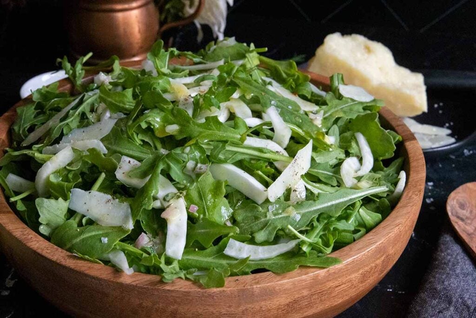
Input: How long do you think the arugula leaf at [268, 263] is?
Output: Roughly 9.4 centimetres
